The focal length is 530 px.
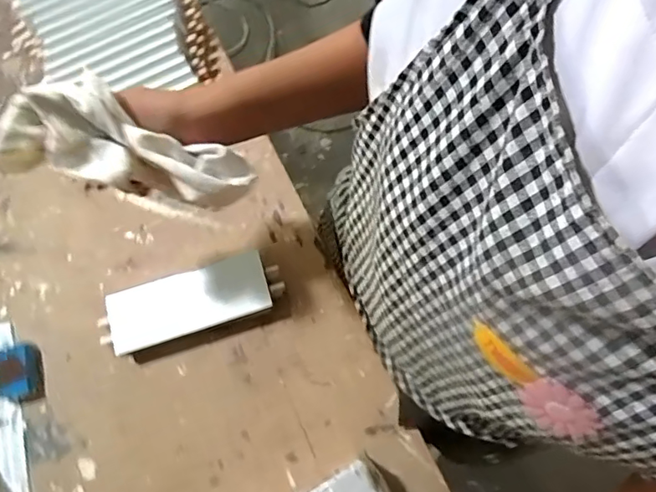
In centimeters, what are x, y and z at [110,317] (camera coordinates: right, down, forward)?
(-24.1, 7.9, 59.0)

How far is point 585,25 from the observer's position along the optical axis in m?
0.190

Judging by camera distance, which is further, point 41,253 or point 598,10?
point 41,253

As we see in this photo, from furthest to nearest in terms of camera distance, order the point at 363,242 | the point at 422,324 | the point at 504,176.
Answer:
the point at 363,242, the point at 422,324, the point at 504,176

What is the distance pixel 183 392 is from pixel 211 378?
3.3 cm

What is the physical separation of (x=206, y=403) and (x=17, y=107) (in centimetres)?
34.3

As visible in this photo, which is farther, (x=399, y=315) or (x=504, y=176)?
(x=399, y=315)

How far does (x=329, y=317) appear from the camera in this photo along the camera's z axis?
587mm

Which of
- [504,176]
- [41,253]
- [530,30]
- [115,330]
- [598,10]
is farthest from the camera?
[41,253]

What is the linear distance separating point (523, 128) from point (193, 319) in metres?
0.443

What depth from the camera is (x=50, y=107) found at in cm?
40.6

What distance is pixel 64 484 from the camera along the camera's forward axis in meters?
0.565

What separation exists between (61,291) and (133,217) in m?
0.120

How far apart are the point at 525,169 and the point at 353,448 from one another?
412 millimetres

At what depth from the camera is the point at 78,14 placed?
2.247 ft

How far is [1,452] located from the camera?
57.7cm

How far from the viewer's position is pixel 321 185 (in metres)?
1.542

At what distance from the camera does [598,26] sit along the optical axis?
185 mm

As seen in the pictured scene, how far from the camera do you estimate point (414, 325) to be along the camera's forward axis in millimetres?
348

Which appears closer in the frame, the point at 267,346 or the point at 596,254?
the point at 596,254

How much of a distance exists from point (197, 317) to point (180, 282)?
0.044m

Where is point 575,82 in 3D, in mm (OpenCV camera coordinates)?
(94, -62, 197)

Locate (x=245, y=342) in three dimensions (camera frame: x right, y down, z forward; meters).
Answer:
(-0.092, 0.108, 0.592)
